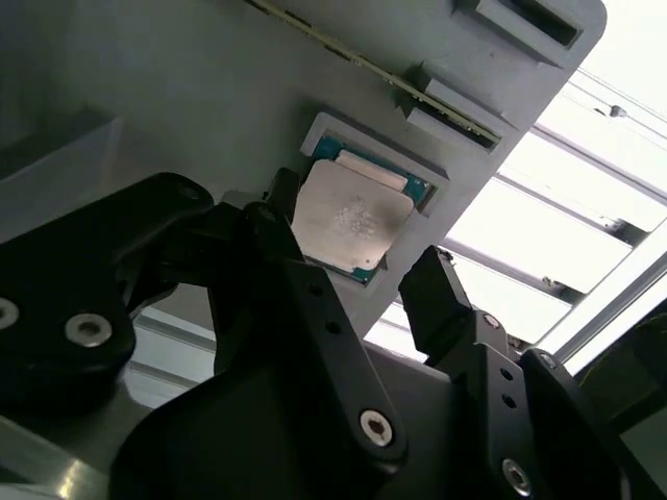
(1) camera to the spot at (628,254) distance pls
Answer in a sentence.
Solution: From where the picture was taken, the spot at (628,254) is about 193 mm away.
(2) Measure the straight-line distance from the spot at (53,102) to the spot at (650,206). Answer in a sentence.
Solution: The estimated distance from the spot at (650,206) to the spot at (53,102) is 254 mm.
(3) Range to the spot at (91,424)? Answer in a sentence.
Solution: The camera sees the spot at (91,424) at a depth of 56 mm.
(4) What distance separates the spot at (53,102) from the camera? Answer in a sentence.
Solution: The distance between the lens and the spot at (53,102) is 160 mm.
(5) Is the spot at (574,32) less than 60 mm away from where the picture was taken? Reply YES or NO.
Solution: NO
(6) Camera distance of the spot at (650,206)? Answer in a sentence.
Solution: The distance from the camera to the spot at (650,206) is 181 mm.
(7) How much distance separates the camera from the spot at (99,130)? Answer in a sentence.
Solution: The camera sees the spot at (99,130) at a depth of 153 mm.
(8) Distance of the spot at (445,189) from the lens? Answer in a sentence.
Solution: Seen from the camera, the spot at (445,189) lies at a depth of 160 mm.
